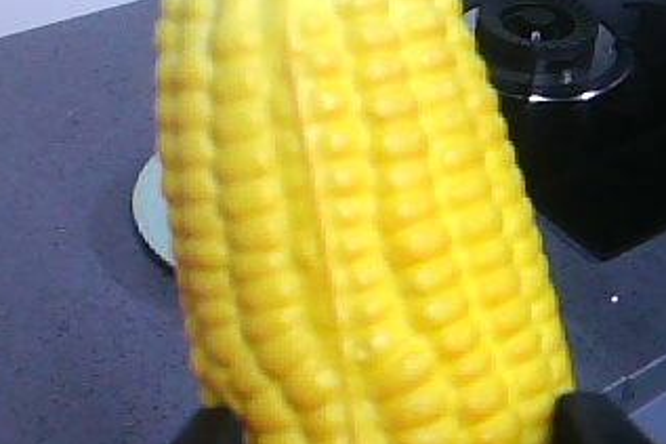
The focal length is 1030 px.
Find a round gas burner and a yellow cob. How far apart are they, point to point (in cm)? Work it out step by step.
Round gas burner: pixel (547, 47), depth ≈ 86.1 cm
Yellow cob: pixel (368, 293), depth ≈ 10.8 cm
Gap across the image ≈ 19.5 cm
Depth gap = 86.1 − 10.8 = 75.3 cm
Distance = √(gap across the image² + depth gap²) = √(19.5² + 75.3²) = 77.8 cm
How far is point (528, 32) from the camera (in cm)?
89.2
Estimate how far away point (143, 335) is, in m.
0.648
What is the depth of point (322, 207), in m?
0.107
